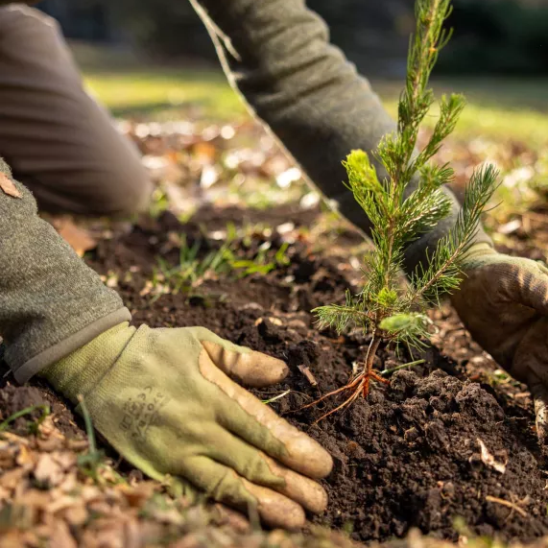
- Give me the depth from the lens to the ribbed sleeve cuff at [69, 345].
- 71.8 centimetres
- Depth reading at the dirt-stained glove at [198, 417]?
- 70.0 centimetres
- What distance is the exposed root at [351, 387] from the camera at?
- 76.6 centimetres
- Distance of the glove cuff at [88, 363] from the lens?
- 72.5 centimetres
